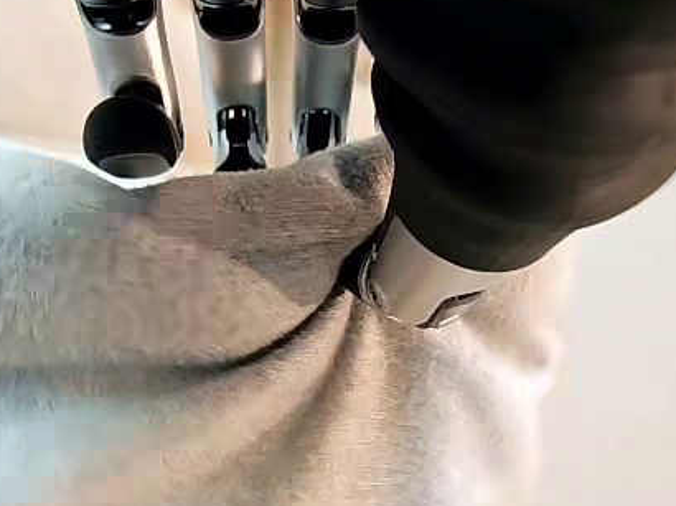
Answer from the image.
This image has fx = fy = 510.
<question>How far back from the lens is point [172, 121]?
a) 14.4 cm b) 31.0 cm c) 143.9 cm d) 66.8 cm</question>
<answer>a</answer>
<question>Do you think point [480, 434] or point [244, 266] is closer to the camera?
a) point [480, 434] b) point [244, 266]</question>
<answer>b</answer>
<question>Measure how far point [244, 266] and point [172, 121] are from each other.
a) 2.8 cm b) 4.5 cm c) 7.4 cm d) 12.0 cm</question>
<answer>c</answer>
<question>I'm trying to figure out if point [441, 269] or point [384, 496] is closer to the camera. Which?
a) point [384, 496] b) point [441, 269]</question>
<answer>b</answer>
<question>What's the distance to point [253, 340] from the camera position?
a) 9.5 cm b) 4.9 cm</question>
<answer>a</answer>
